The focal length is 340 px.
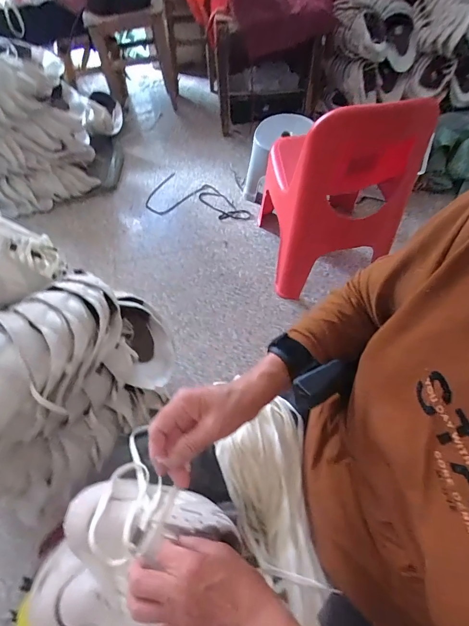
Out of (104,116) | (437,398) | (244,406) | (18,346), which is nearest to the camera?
(437,398)

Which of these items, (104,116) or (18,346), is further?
(104,116)

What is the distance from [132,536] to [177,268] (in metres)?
0.909

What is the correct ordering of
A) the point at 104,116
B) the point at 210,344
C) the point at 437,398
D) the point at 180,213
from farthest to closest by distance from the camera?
the point at 104,116, the point at 180,213, the point at 210,344, the point at 437,398

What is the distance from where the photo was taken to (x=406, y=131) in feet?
2.433

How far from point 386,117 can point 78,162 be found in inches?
46.60

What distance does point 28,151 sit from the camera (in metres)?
1.216

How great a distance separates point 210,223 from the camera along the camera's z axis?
1.293 meters

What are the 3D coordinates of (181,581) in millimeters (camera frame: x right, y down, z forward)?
(-50, 254, 324)

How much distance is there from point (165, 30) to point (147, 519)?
1.928 m

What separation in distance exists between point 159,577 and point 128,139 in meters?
1.715

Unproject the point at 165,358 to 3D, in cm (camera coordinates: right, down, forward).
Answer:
(-14.5, 9.7, 72.2)

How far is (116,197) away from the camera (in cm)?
138.3

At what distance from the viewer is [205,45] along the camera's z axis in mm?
1621

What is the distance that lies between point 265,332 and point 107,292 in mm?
562

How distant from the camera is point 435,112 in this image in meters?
0.711

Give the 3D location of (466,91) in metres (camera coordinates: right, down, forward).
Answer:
(0.896, -0.855, 1.325)

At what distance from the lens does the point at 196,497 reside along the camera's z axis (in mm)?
449

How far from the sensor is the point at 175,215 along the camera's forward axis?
1.310 meters

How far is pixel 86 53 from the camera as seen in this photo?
1.573 metres

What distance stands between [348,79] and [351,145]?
92.1 cm

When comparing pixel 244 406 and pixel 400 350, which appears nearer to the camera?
pixel 400 350

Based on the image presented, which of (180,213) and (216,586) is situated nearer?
(216,586)
